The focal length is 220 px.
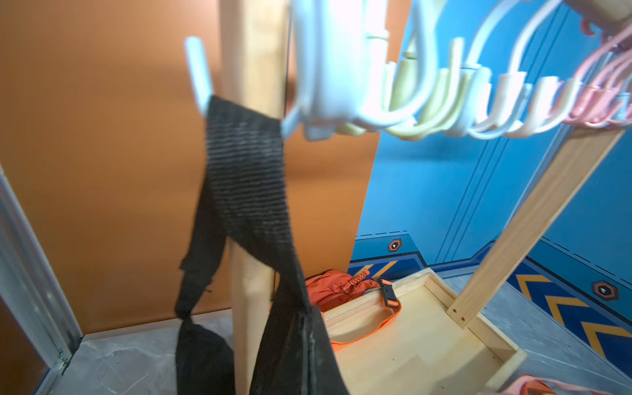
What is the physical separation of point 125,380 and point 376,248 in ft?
1.878

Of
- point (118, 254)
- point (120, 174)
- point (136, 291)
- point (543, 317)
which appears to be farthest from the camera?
point (543, 317)

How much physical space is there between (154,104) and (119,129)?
0.062 metres

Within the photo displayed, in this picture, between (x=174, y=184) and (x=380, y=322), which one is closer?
(x=174, y=184)

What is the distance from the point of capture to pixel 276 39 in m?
0.076

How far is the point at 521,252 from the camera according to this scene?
1.375 ft

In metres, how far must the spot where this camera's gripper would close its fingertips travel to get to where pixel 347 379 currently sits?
0.423

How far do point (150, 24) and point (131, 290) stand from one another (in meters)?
0.445

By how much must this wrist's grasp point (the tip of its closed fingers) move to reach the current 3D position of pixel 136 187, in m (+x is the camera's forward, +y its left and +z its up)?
(0.269, 0.285, 0.060)

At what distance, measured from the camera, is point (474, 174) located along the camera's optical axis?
0.596 m

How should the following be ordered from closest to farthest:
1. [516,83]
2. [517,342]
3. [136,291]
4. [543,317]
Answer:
[516,83]
[136,291]
[517,342]
[543,317]

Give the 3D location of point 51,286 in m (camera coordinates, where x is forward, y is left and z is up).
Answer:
(0.387, 0.452, -0.153)

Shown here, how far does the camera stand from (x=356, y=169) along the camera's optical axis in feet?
1.552

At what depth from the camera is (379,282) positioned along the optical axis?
0.531 metres

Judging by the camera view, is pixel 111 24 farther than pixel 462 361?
No

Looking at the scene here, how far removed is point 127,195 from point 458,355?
715mm

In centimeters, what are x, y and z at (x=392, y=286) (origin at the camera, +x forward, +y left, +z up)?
(55.2, -20.7, -21.6)

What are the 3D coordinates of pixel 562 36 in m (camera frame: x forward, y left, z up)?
(0.486, -0.556, 0.324)

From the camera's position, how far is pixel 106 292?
431 millimetres

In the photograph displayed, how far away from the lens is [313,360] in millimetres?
65

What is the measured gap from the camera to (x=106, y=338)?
17.04 inches

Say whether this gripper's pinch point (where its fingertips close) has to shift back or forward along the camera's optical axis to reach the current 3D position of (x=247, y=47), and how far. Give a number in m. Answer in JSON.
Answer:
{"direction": "back", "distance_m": 0.021}

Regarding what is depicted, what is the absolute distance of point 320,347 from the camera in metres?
0.069

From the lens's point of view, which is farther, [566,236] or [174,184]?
[566,236]

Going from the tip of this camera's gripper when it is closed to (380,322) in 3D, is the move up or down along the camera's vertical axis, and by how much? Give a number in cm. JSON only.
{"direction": "down", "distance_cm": 22.5}

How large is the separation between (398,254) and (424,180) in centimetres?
22.4

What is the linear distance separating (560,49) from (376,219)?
54.3 cm
